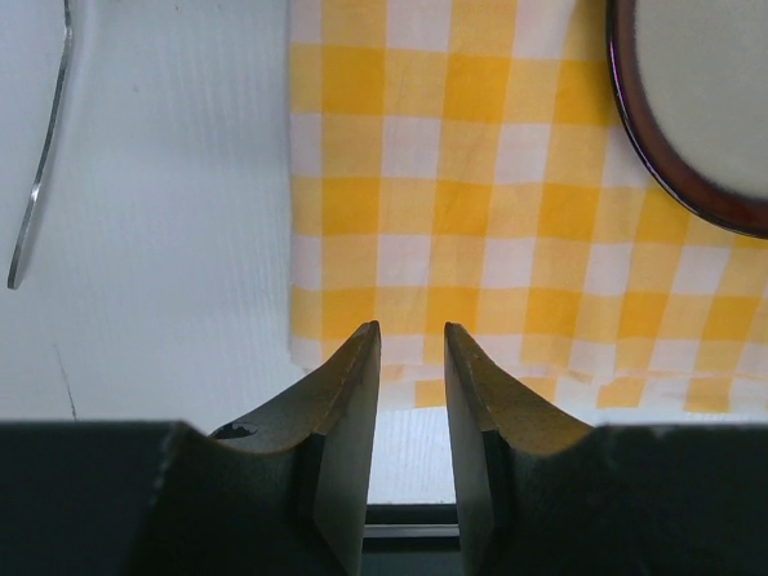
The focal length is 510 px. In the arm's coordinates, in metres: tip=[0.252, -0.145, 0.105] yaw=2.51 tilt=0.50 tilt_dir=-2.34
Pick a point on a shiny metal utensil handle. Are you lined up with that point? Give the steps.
Shiny metal utensil handle: at (23, 236)
Spot straight below the gripper: (398, 241)
Gap right in the picture ≈ -0.165 m
Gap up in the picture ≈ 0.004 m
Picture right, in the arm's axes = (cos(yaw), sin(yaw)) = (cos(2.51), sin(2.51)) = (-0.807, 0.590)
Picture up, in the arm's axes = (-sin(yaw), cos(yaw)) = (-0.590, -0.807)
Move = gap right * picture right + gap up * picture up = -0.165 * (-0.807, 0.590) + 0.004 * (-0.590, -0.807) = (0.131, -0.101) m
Goal = tip + move = (0.252, -0.145) + (0.131, -0.101) = (0.383, -0.246) m
Distance to move = sqrt(0.131^2 + (-0.101)^2) = 0.165 m
Lined up (within 0.02 m)? 0.165 >= 0.02, so no
